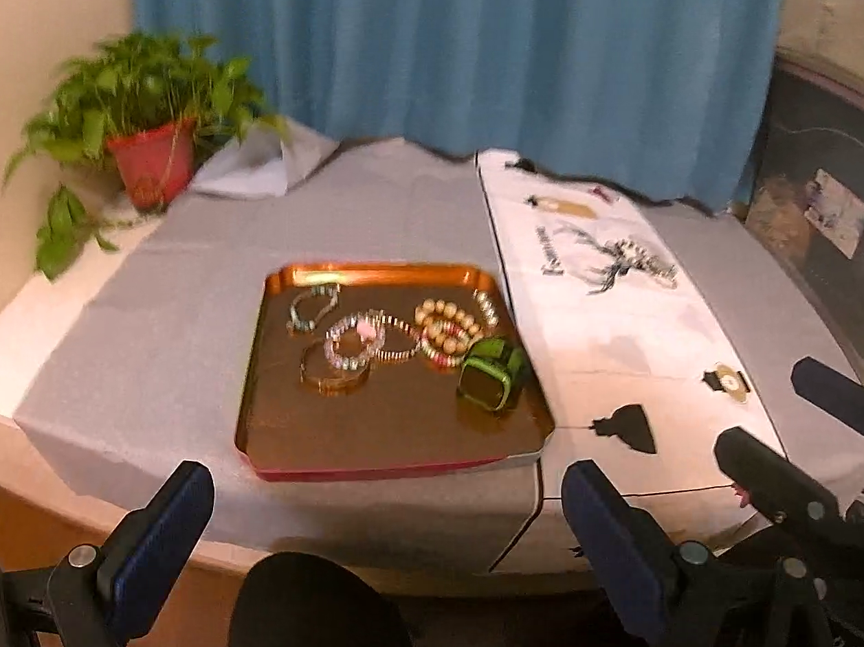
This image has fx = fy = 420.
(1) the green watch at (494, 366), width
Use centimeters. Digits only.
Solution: 5.1
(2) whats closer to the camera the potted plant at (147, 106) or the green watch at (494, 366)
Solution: green watch
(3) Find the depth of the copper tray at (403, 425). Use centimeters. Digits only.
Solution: 33.6
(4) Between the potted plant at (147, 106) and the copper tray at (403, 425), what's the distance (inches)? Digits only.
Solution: 22.6
